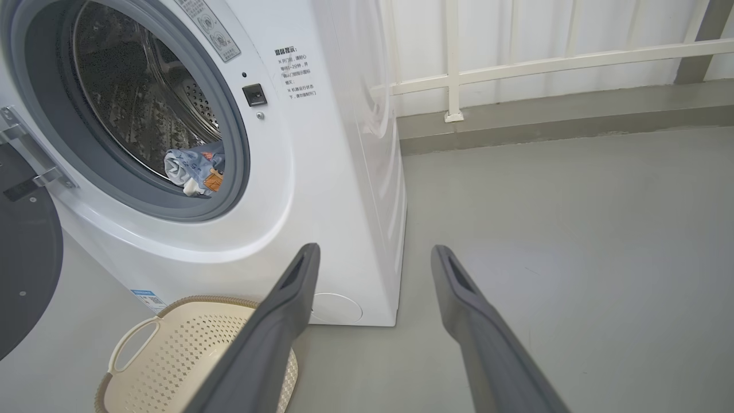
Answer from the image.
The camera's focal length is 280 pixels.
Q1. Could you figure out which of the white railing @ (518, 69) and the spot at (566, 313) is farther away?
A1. the white railing @ (518, 69)

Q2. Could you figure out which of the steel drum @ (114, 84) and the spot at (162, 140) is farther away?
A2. the spot at (162, 140)

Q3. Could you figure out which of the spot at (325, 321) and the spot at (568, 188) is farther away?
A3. the spot at (568, 188)

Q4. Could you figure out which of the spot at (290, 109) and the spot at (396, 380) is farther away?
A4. the spot at (396, 380)

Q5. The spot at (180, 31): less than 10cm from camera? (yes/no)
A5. no

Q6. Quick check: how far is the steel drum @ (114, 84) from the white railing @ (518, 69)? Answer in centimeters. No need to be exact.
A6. ~115cm

